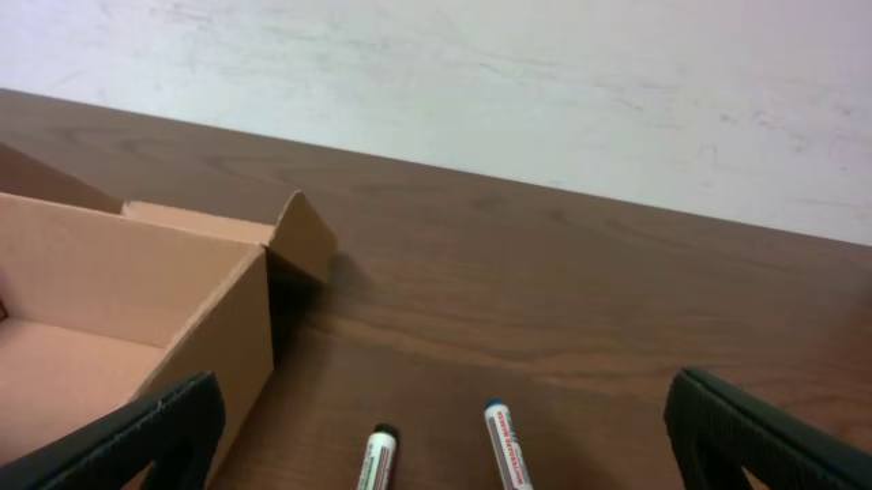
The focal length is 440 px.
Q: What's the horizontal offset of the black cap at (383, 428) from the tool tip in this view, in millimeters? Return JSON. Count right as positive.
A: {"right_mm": -30}
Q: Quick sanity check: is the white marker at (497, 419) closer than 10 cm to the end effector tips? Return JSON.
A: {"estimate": false}
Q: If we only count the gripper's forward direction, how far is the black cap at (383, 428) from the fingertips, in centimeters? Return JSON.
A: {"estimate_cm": 12.3}
